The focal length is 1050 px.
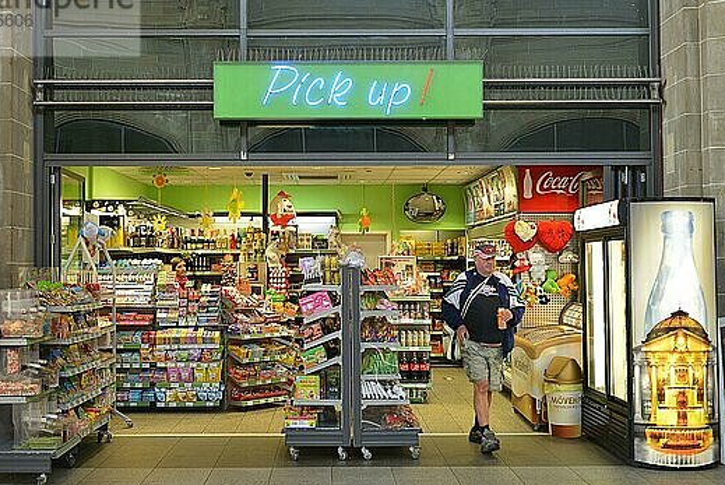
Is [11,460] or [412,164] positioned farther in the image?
[412,164]

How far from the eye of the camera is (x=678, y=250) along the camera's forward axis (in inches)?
314

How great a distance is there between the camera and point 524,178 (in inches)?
515

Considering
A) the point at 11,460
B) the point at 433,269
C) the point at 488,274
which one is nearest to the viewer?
the point at 11,460

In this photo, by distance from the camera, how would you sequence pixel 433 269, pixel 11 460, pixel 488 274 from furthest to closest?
pixel 433 269 > pixel 488 274 > pixel 11 460

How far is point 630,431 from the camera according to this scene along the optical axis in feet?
26.3

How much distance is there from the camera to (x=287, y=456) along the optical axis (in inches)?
336

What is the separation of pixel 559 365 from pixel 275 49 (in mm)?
3873

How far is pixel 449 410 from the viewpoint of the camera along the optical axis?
11269 mm

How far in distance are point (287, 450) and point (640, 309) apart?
122 inches

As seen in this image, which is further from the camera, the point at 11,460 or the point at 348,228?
the point at 348,228

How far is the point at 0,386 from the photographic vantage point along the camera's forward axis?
7445mm

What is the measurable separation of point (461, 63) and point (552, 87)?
3.18 ft

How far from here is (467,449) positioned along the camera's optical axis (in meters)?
8.80

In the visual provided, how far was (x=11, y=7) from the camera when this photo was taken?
9.13 meters

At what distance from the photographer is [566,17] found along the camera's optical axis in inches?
384

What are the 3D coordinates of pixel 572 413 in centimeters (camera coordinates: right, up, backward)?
(186, -151, -936)

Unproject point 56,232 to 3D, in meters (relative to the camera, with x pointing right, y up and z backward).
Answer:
(-2.83, 0.09, -9.71)

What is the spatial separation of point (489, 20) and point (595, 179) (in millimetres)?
3110

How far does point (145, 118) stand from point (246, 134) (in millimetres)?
938

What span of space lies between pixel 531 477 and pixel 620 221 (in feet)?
6.77

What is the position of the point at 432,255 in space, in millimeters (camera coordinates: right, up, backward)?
(1123, -202, -16955)
